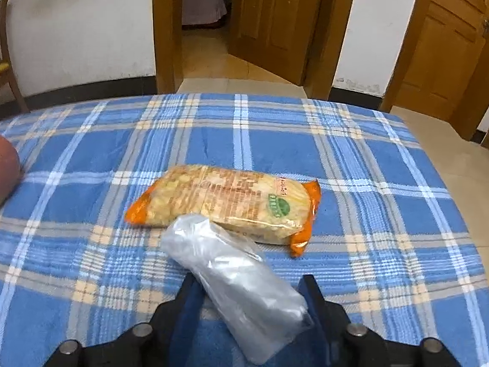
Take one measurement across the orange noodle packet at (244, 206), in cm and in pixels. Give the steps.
Real span ~ 9.7 cm
Edge pixels: (148, 187), (314, 220)
Span in pixels = sqrt((314 - 148)**2 + (220 - 187)**2) = 169 px
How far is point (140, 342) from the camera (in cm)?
6.7
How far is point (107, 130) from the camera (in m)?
0.200
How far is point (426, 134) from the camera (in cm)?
141.0
